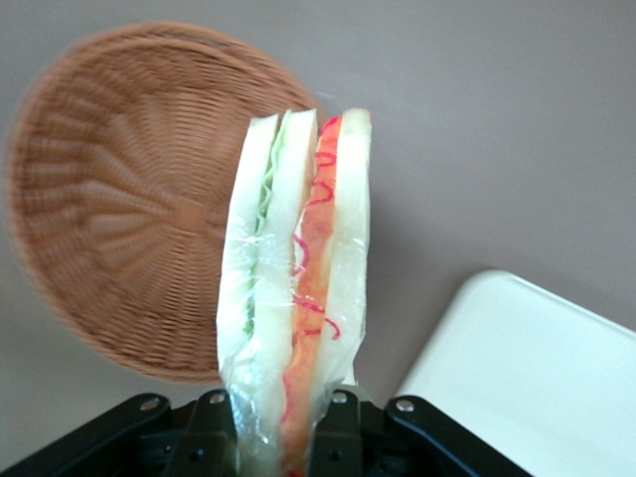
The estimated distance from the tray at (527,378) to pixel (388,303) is 153 mm.
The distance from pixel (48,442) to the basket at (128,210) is 308 mm.
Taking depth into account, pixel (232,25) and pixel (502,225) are 287 mm apart.
